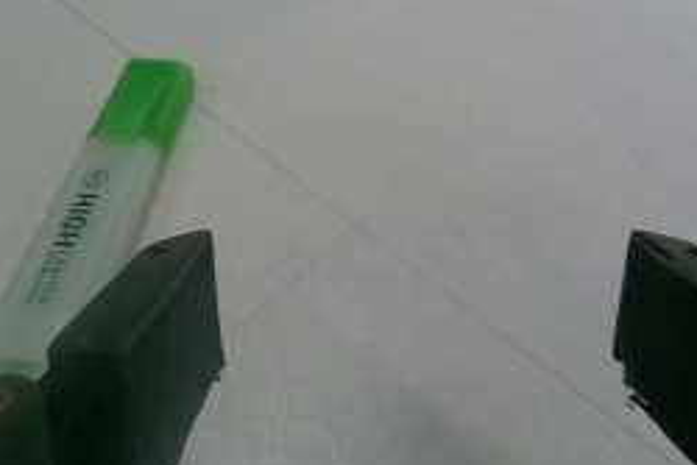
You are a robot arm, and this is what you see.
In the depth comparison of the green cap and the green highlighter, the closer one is the green highlighter.
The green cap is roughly 24 mm across.
